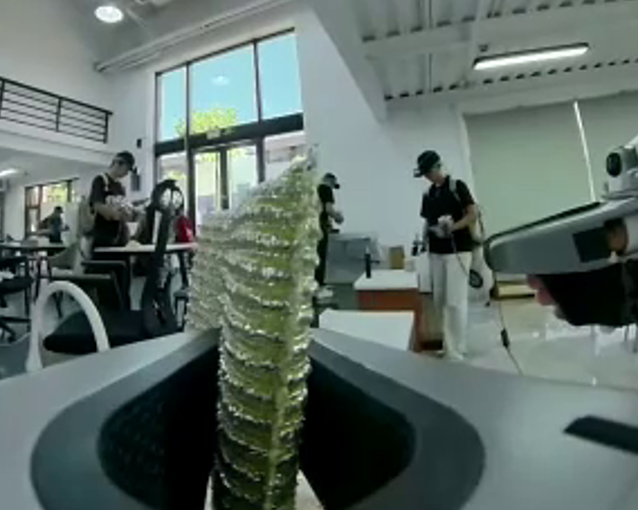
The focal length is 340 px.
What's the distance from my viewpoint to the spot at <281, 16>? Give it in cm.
469.2 centimetres.
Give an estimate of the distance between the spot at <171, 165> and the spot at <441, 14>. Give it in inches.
199.4 inches.
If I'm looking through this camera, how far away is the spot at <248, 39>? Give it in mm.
5012 millimetres.
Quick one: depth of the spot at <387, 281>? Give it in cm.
235.8 centimetres.
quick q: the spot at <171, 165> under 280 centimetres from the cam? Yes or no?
No.
